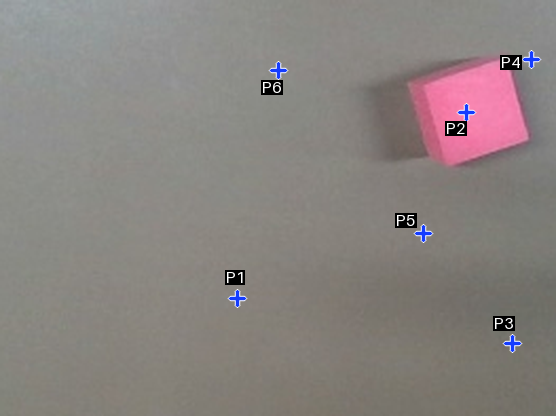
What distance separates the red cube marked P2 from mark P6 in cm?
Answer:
14.2
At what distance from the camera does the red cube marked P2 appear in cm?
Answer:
55.4
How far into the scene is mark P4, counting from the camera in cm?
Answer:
60.6
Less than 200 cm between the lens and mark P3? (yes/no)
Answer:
yes
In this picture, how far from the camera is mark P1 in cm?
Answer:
63.7
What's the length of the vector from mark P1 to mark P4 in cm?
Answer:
28.5
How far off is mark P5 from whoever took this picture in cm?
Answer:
62.9
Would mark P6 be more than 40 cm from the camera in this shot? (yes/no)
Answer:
yes
